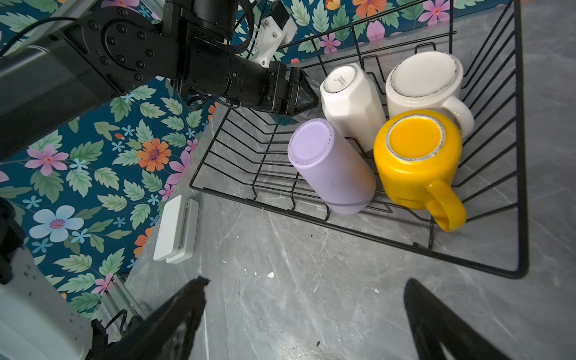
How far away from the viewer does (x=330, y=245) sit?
324 millimetres

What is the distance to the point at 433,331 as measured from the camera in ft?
0.238

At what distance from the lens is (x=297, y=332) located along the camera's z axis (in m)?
0.294

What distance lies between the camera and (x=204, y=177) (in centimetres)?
59.1

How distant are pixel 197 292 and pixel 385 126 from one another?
0.214 m

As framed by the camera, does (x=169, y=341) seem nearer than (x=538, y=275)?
Yes

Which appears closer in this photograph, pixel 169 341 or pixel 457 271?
pixel 169 341

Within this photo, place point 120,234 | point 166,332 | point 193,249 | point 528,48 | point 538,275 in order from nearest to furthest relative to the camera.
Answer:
point 166,332 < point 538,275 < point 528,48 < point 193,249 < point 120,234

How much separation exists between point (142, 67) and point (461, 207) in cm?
32.2

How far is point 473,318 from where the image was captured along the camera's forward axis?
215 millimetres

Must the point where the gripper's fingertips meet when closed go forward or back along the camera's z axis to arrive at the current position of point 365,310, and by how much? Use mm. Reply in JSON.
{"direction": "forward", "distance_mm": 171}

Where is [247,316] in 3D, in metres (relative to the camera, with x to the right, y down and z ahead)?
(-0.091, 0.228, 0.342)

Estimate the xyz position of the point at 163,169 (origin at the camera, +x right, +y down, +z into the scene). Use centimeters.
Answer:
(-48.0, -1.4, 69.9)

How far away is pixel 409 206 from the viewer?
0.253 metres

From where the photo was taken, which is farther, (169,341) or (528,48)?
(528,48)

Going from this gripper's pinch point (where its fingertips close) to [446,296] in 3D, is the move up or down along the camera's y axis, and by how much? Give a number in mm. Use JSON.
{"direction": "down", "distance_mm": 83}

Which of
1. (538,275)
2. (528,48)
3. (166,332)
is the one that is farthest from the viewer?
(528,48)

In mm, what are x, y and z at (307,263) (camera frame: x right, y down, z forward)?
(10, 138, 330)

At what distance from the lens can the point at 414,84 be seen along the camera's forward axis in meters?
0.245

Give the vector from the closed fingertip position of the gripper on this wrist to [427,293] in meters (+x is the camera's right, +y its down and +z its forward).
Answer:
(0.052, -0.005, -0.013)

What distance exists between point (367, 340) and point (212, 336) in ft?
0.902

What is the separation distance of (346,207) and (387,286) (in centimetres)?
10.8

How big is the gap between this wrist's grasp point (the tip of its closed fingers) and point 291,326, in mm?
265

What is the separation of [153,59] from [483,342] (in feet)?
0.950

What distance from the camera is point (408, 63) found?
0.260 m

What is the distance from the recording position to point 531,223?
0.223 metres

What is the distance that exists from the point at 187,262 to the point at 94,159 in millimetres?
398
